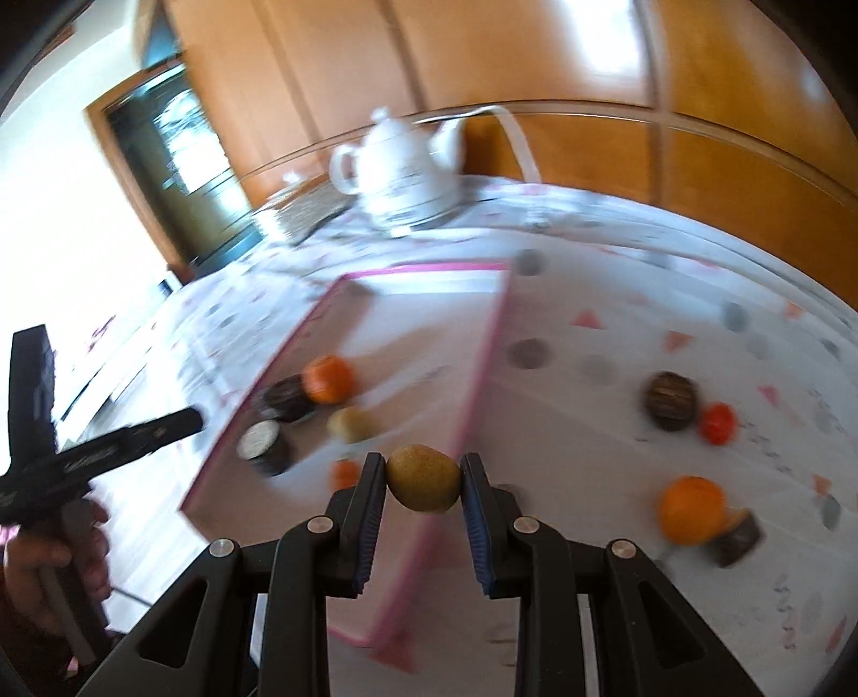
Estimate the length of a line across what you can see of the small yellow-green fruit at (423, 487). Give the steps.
Real span ≈ 2.4 cm
Endpoints: (423, 445), (423, 513)
Apparent span = 513 − 445 = 68 px
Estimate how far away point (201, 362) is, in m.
0.39
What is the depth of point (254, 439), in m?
0.22
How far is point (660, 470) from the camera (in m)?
0.16
